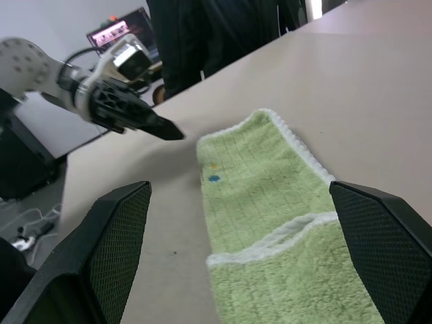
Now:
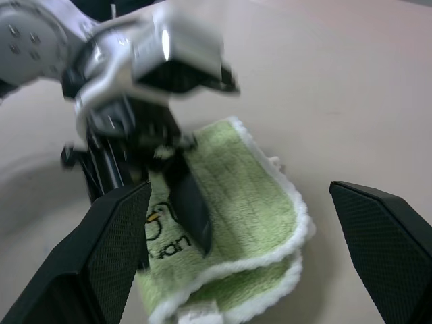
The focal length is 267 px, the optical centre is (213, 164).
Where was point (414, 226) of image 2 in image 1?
on the gripper
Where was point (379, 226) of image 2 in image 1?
on the gripper
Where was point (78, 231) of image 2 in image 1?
on the gripper
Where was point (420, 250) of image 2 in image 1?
on the gripper
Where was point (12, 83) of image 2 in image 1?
moved
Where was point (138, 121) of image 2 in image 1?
moved
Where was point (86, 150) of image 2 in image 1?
moved
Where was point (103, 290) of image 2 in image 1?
on the gripper
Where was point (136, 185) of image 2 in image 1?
on the gripper
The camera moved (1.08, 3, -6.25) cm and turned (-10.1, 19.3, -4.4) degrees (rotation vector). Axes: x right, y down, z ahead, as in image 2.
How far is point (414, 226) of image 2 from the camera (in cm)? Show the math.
Match in image 1: it moves with the camera, so can't triangulate
Depth: about 6.5 cm
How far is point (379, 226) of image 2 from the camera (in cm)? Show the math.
Match in image 1: it moves with the camera, so can't triangulate
Depth: about 7.3 cm
